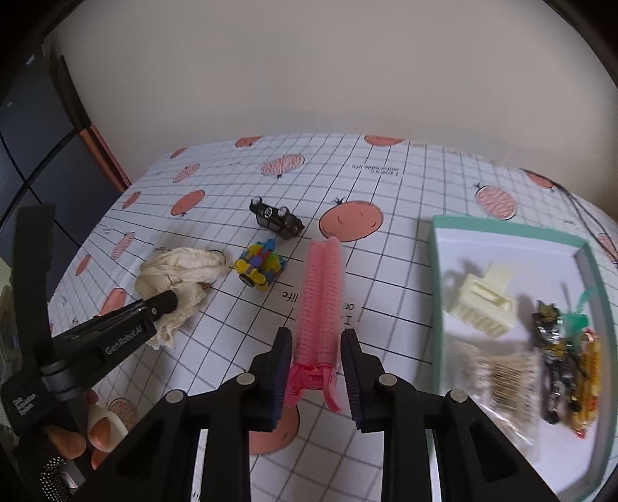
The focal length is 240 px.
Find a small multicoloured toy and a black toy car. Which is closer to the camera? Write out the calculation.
Small multicoloured toy: pixel (258, 265), depth ≈ 20.2 cm
Black toy car: pixel (280, 220), depth ≈ 23.7 cm
Comparison: 20.2 < 23.7
Closer to the camera: small multicoloured toy
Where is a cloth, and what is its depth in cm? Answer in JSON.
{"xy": [185, 270], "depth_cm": 20.4}
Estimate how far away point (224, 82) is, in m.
0.40
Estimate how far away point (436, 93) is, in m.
0.27
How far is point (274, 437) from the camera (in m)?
0.15
